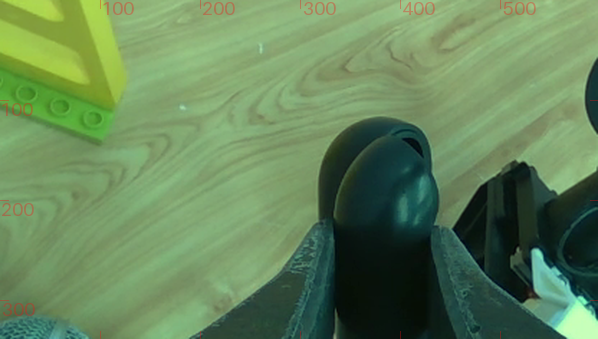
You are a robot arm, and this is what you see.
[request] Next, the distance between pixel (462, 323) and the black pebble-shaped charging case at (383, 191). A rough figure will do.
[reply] Approx. 5cm
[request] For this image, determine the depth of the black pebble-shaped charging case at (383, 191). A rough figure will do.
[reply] Approx. 13cm
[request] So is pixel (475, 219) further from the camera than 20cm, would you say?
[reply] Yep
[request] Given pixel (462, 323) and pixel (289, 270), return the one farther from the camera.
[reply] Pixel (289, 270)
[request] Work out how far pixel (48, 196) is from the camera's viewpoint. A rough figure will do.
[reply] Approx. 33cm
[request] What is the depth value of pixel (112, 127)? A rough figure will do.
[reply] Approx. 35cm
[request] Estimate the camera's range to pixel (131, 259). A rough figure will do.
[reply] Approx. 33cm
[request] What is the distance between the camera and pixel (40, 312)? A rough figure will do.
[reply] Approx. 31cm
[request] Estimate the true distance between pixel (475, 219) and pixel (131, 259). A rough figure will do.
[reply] Approx. 19cm
